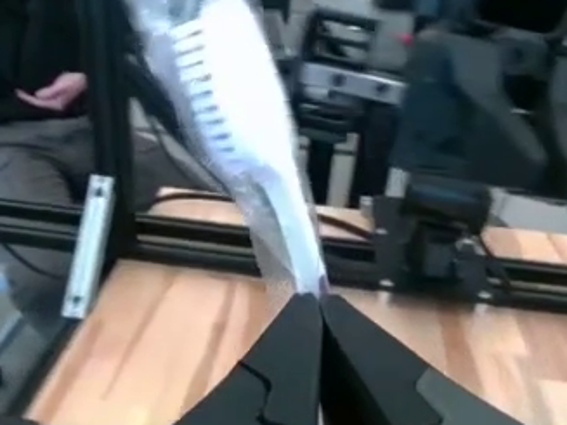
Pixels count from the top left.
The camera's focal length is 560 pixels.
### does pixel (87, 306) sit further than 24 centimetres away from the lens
Yes

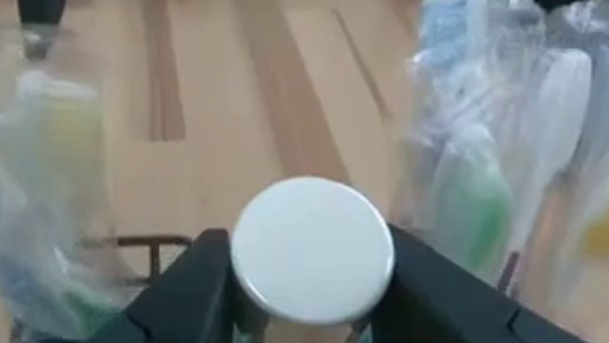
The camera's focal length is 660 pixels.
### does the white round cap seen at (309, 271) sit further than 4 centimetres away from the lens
Yes

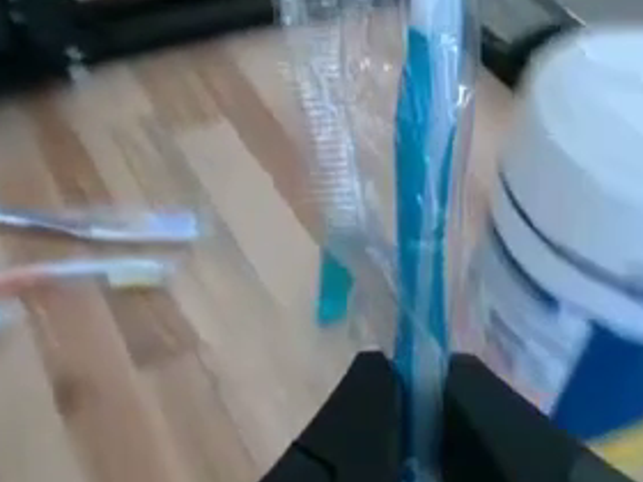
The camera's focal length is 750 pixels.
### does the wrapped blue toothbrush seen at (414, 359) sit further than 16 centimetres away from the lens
No

